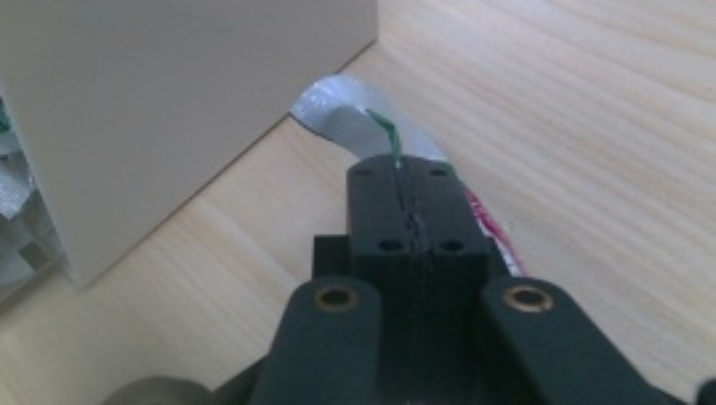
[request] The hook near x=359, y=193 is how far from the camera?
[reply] I'd need a view that shows the hook, and this one doesn't.
